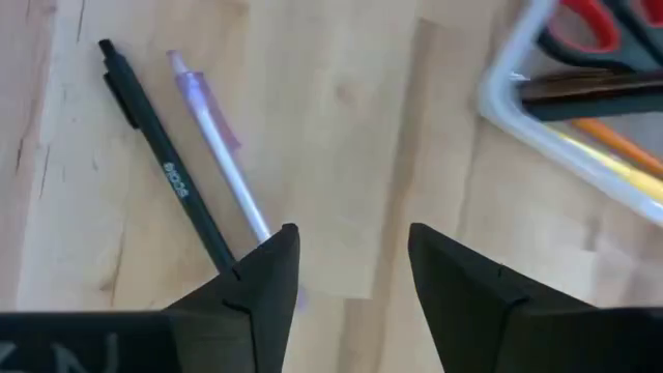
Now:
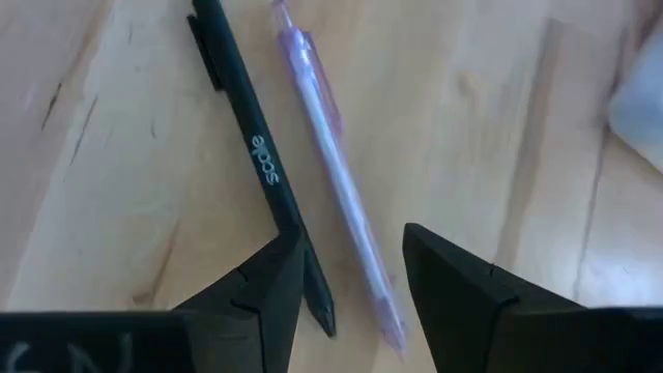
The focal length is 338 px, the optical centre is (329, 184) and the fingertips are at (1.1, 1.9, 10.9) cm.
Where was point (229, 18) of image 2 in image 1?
[136, 71]
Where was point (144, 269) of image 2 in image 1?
[105, 267]
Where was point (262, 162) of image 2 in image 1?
[174, 182]
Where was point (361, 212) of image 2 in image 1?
[256, 208]
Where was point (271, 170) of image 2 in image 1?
[182, 187]
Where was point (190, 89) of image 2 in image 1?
[116, 132]
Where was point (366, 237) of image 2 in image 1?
[264, 228]
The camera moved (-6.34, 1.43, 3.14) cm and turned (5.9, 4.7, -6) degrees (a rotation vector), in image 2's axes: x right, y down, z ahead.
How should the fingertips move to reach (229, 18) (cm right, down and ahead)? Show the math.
Same point in image 1: (136, 71)
Lens distortion: small
Corrected for the turn = (136, 71) rotated by (-5.9, -4.7, 6) degrees = (116, 83)
Parallax in x = 116 − 229 = -113 px
Pixels from centre = 116 − 329 = -213 px
Depth = (focal length × move right − pixels from centre × move ahead) ÷ parallax = (338 × (-6.34) − (-213) × 3.14) ÷ (-113) = (-2142.92 − (-668.82)) ÷ (-113) = -1474.1 ÷ (-113) = 13.0 cm
Right of the camera = (x − centre x) × depth ÷ focal length = (229 − 329) × 13.0 ÷ 338 = -3.8 cm
Down from the camera = (y − centre y) × depth ÷ focal length = (18 − 184) × 13.0 ÷ 338 = -6.4 cm
From the fingertips = (right, down, depth) − fingertips = (-3.8, -6.4, 13.0) − (1.1, 1.9, 10.9) = (-4.9, -8.3, 2.1) cm
Between the fingers? no
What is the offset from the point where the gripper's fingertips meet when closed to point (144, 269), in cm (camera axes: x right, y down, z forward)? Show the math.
Same point in image 1: (105, 267)
Lens distortion: small
Corrected for the turn = (105, 267) rotated by (-5.9, -4.7, 6) degrees = (45, 284)
Parallax in x = 45 − 144 = -99 px
Pixels from centre = 45 − 329 = -284 px
Depth = (focal length × move right − pixels from centre × move ahead) ÷ parallax = (338 × (-6.34) − (-284) × 3.14) ÷ (-99) = (-2142.92 − (-891.76)) ÷ (-99) = -1251.16 ÷ (-99) = 12.6 cm
Right of the camera = (x − centre x) × depth ÷ focal length = (144 − 329) × 12.6 ÷ 338 = -6.9 cm
Down from the camera = (y − centre y) × depth ÷ focal length = (269 − 184) × 12.6 ÷ 338 = 3.2 cm
From the fingertips = (right, down, depth) − fingertips = (-6.9, 3.2, 12.6) − (1.1, 1.9, 10.9) = (-8.0, 1.3, 1.7) cm
Between the fingers? no
